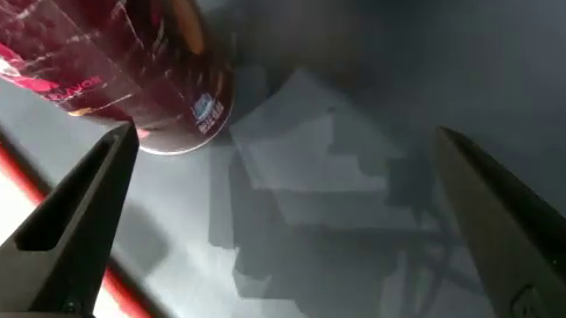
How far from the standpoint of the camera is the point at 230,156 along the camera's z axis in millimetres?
210

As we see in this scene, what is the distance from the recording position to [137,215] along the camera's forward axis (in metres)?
0.20

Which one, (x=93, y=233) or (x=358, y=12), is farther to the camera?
(x=358, y=12)

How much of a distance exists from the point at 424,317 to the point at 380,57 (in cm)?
14.5

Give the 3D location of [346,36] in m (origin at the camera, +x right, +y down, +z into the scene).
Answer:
(0.038, -0.073, 0.226)

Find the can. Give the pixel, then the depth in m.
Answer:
[99, 34], 0.094 m

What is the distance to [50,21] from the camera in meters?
0.08

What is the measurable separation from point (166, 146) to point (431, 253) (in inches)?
5.96

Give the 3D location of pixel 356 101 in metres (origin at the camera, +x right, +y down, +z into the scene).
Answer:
(0.042, -0.033, 0.219)

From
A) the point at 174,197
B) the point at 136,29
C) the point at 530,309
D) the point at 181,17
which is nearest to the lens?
the point at 530,309

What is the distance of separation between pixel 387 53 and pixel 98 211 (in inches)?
7.39

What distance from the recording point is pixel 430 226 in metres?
0.21

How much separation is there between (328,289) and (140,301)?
0.326 feet

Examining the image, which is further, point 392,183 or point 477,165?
point 392,183

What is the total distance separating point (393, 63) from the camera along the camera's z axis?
0.22 metres

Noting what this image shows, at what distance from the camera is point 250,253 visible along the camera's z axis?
202mm

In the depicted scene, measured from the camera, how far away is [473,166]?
10.3 cm

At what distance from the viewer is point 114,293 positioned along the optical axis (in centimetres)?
19.5
